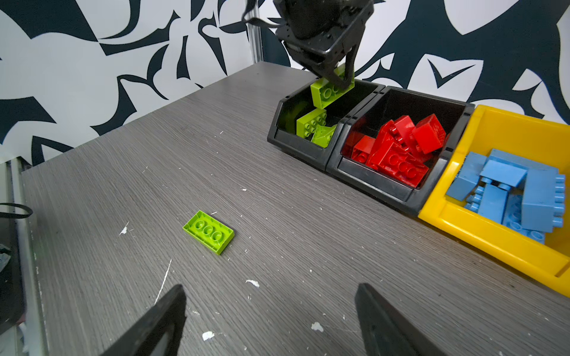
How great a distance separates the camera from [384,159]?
0.852ft

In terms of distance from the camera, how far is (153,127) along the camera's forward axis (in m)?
0.483

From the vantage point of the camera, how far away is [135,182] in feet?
1.169

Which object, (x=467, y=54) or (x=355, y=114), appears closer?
(x=355, y=114)

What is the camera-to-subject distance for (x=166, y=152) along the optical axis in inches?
16.14

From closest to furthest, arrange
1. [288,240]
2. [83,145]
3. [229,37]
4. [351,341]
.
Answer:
[351,341] < [288,240] < [83,145] < [229,37]

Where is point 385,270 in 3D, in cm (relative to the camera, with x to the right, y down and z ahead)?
(12.4, 9.4, 21.9)

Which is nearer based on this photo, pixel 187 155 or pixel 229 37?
pixel 187 155

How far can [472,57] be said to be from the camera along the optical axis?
415 mm

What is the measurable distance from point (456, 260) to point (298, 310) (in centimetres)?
18.2

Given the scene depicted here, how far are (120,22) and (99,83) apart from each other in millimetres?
148

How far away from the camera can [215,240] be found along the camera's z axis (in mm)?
250

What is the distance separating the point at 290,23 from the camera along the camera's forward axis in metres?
0.215

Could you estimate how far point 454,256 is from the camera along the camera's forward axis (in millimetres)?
223

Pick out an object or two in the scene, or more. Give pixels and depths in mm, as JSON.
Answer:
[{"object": "loose green brick", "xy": [208, 232], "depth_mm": 265}, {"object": "red bricks", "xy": [398, 147], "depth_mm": 253}, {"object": "tabletop", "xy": [123, 169], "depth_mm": 384}, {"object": "end black bin", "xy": [296, 138], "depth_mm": 325}, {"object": "lime green brick", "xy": [328, 89], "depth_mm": 285}, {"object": "yellow bin", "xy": [493, 243], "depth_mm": 193}]

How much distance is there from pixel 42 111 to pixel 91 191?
28.2 cm

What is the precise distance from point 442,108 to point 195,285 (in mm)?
408

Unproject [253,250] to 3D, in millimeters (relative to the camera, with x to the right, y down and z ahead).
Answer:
(-24, 83, 249)
